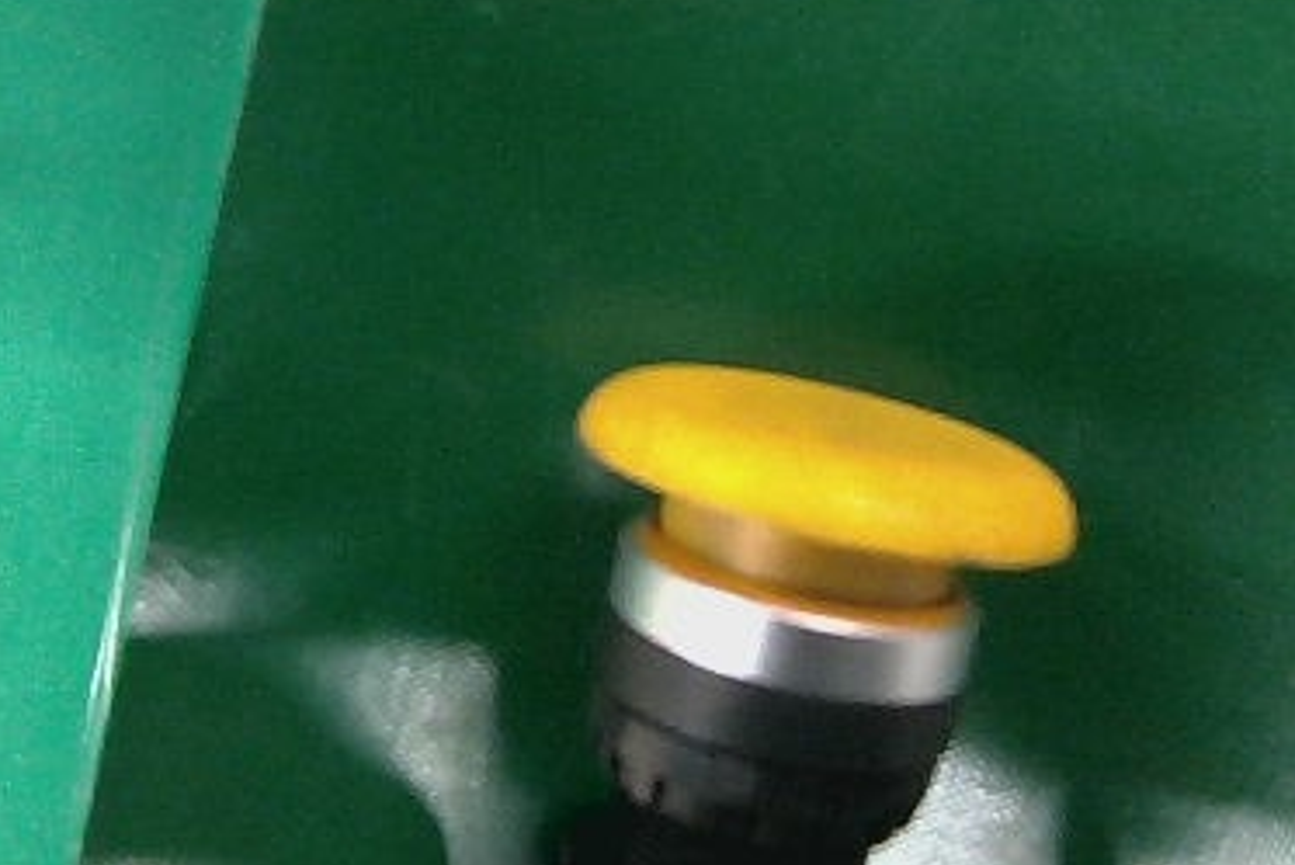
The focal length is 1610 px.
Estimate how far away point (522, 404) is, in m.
0.139
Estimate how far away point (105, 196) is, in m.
0.207
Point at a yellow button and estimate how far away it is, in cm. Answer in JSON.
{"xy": [852, 470], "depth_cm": 12.2}
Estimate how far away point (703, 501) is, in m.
0.127
